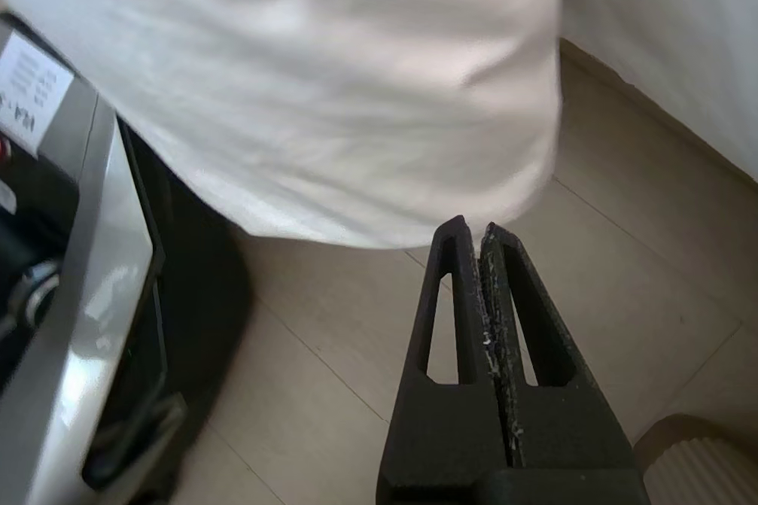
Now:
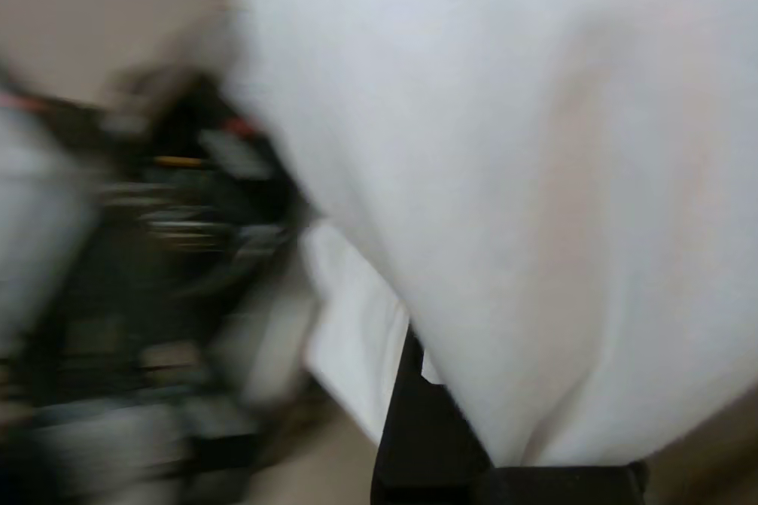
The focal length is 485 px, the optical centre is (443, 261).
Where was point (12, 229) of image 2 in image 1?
out of view
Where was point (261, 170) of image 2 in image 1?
[11, 195]
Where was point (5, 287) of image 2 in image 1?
out of view
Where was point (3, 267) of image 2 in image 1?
out of view
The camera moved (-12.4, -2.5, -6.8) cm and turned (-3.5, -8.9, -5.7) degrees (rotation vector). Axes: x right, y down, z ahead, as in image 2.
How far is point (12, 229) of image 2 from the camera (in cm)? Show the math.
Same point in image 1: out of view, so can't triangulate
Estimated depth ≈ 40.7 cm
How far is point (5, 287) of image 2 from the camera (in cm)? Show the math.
Same point in image 1: out of view, so can't triangulate
Estimated depth ≈ 41.1 cm
